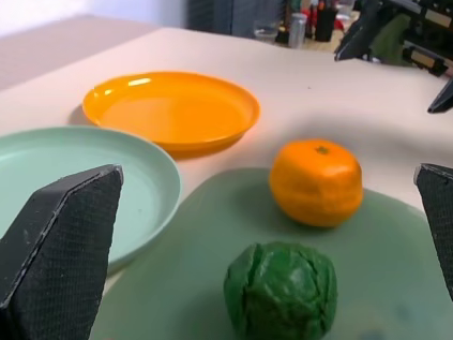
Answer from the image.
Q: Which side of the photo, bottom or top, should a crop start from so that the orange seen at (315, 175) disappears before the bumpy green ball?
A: top
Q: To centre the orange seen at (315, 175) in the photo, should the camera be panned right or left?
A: right
